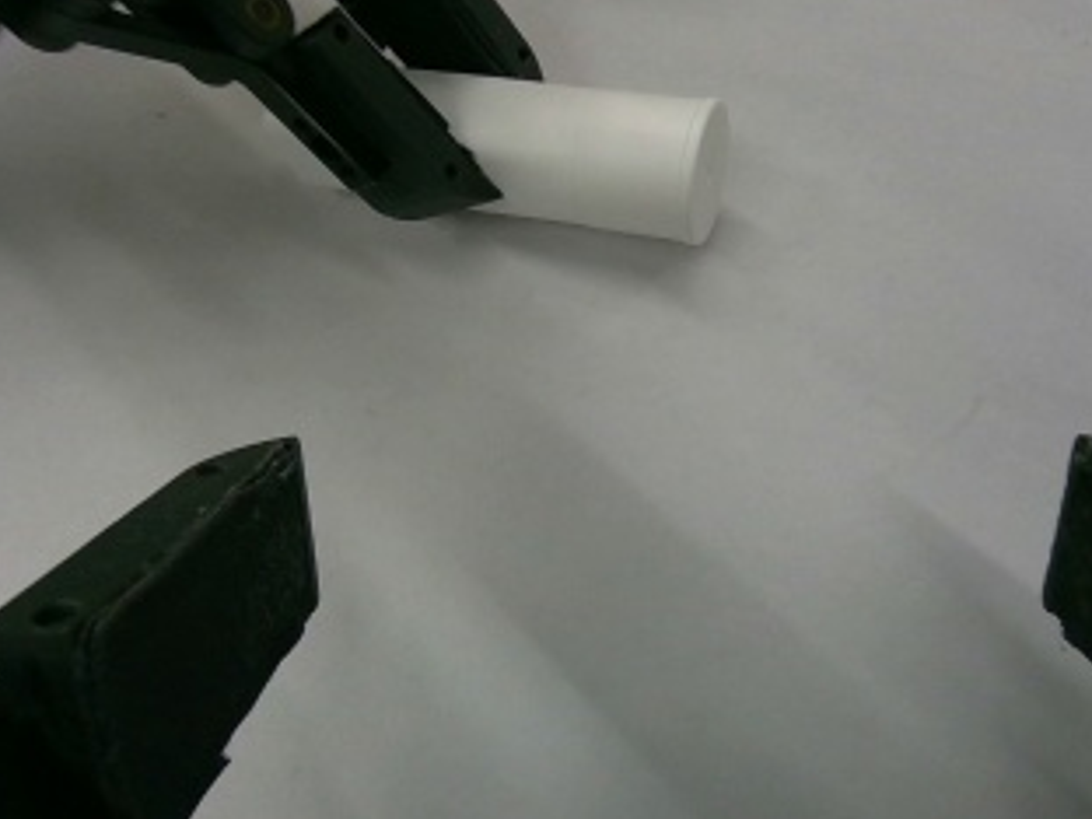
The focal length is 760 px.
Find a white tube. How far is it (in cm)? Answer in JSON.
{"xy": [607, 159], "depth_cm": 13.3}
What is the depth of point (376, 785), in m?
0.114
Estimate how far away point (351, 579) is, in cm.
12.9
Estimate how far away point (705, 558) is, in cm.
12.2
